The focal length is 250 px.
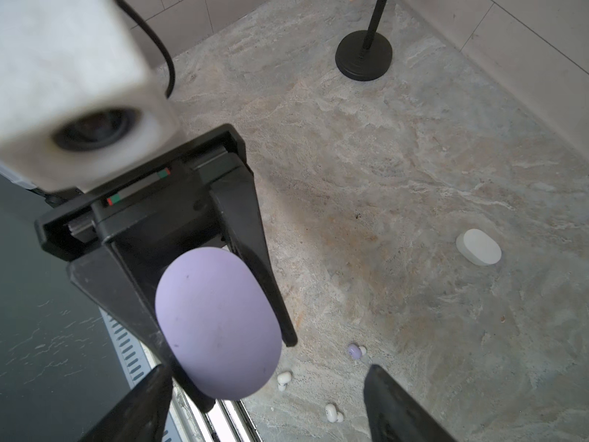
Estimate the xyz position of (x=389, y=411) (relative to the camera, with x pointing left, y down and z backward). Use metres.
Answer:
(-0.028, 0.053, -0.074)

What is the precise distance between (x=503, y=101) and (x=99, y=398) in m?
0.875

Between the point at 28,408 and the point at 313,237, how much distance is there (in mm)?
529

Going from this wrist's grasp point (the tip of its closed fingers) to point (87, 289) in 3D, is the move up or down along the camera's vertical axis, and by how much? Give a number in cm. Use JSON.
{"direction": "up", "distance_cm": 3.2}

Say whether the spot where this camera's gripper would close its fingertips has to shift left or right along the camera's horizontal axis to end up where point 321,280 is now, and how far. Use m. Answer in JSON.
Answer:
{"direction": "right", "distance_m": 0.055}

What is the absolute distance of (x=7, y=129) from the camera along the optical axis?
34 mm

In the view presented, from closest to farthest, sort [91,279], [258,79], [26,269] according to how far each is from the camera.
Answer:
1. [91,279]
2. [26,269]
3. [258,79]

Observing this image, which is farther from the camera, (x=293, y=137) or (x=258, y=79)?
(x=258, y=79)

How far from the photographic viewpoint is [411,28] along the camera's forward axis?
612 mm

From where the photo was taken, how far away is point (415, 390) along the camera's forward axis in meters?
0.379

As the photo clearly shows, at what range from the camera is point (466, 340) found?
408 millimetres

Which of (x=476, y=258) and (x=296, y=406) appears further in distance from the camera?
(x=476, y=258)

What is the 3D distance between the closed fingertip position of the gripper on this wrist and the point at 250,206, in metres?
0.066

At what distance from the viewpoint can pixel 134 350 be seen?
357 mm

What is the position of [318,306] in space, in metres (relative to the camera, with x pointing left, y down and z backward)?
(-0.037, 0.134, -0.408)

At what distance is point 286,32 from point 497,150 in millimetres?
488

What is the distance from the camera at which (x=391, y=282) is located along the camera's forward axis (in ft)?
1.407

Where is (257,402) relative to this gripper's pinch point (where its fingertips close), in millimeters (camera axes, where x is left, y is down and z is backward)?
(44, 201, -266)

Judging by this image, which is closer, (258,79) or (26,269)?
(26,269)

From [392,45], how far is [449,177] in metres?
0.306

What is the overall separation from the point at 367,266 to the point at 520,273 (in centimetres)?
24.0

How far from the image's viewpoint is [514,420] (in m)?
0.377

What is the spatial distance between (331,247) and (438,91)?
380 mm

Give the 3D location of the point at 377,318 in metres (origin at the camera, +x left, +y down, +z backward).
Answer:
(-0.130, 0.148, -0.409)

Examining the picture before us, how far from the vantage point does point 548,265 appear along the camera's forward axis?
45.6cm

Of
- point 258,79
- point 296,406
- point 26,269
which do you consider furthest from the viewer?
point 258,79

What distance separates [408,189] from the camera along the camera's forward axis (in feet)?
1.594
